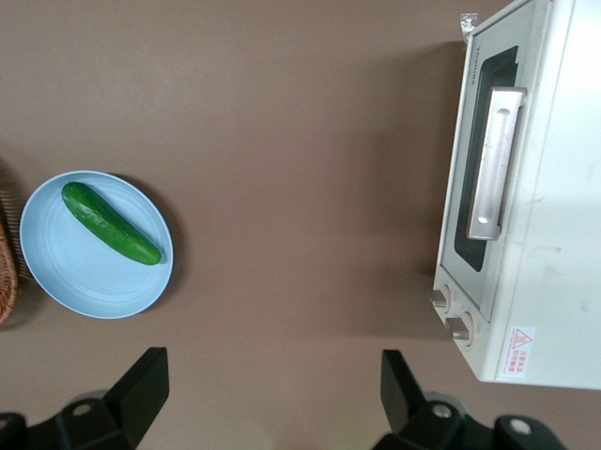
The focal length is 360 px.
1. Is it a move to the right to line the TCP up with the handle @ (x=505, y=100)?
Yes.
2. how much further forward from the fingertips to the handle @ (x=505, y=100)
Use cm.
The handle @ (x=505, y=100) lies ahead of the gripper tips, along the gripper axis, by 16.9 cm.
